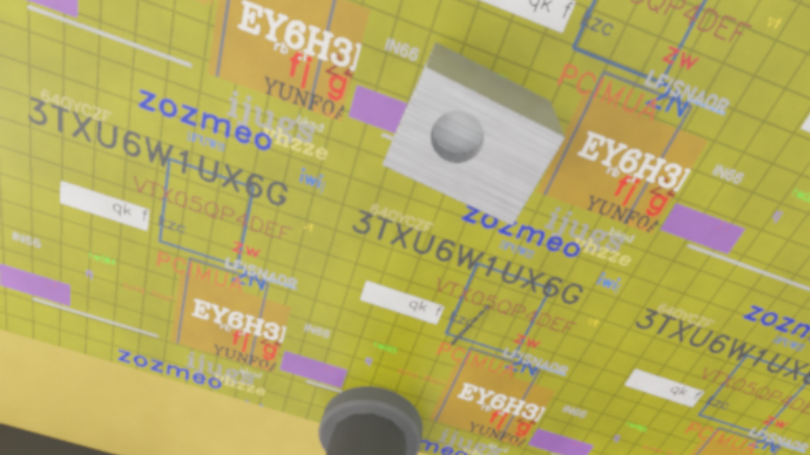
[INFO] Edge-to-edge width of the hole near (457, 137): 1.1 in
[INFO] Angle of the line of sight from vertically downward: 26 degrees
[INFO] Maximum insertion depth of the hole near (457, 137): 0.7 in
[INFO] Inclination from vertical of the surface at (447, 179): 90 degrees
